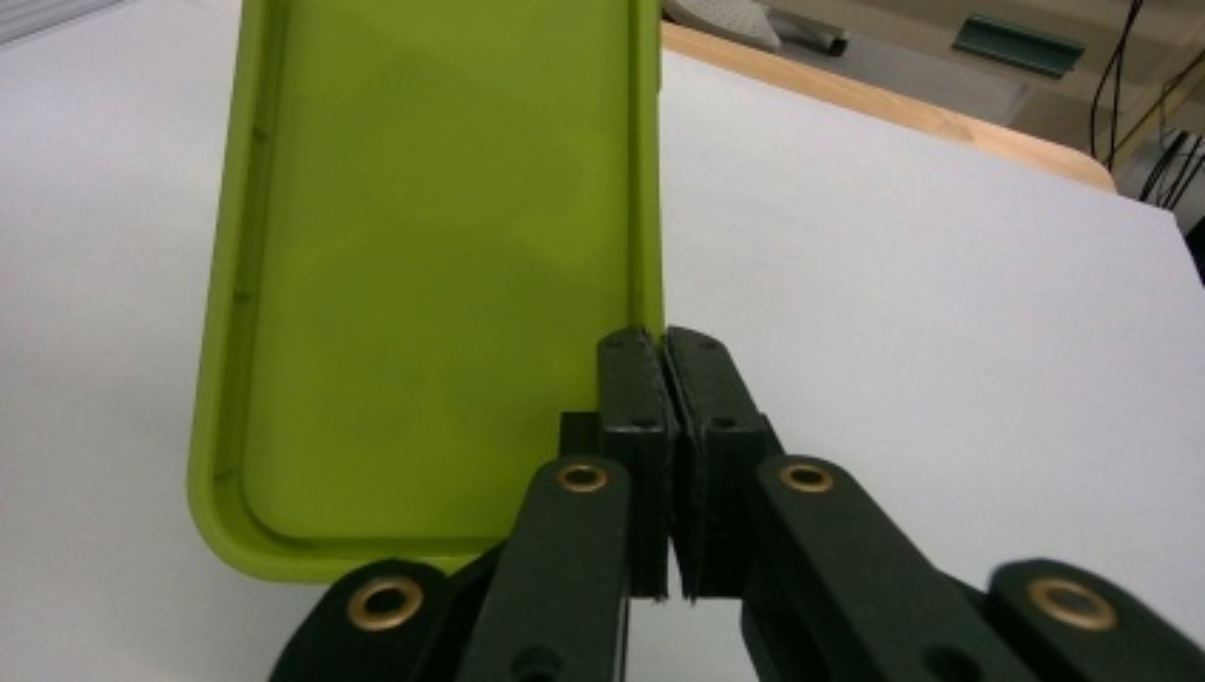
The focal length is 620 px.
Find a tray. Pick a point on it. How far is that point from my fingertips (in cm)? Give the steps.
Where the fingertips would meet: at (650, 376), depth ≈ 11.2 cm
Tray: at (436, 248), depth ≈ 10.8 cm
Ahead = object depth − fingertip depth = 10.8 − 11.2 = -0.4 cm
Right of the fingertips ≈ -3.8 cm
Down from the fingertips ≈ -2.3 cm
Distance = √(ahead² + right² + down²) = √((-0.4)² + (-3.8)² + (-2.3)²) = 4.5 cm
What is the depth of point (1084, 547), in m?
0.19
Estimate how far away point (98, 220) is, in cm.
22.8
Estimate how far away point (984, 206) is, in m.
0.32
